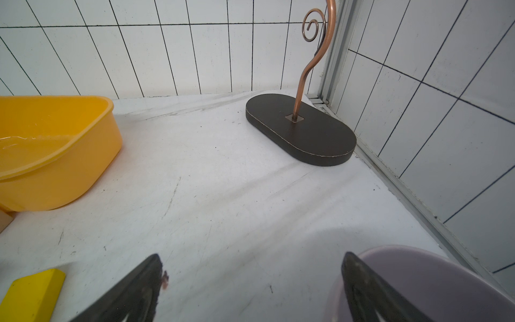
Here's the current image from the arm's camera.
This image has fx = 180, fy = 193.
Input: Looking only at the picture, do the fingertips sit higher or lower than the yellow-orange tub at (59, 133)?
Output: lower
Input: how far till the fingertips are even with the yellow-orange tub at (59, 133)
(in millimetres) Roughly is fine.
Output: 218 mm
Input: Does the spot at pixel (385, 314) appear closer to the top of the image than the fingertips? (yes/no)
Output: no
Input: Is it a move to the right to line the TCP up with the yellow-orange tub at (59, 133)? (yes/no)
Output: no
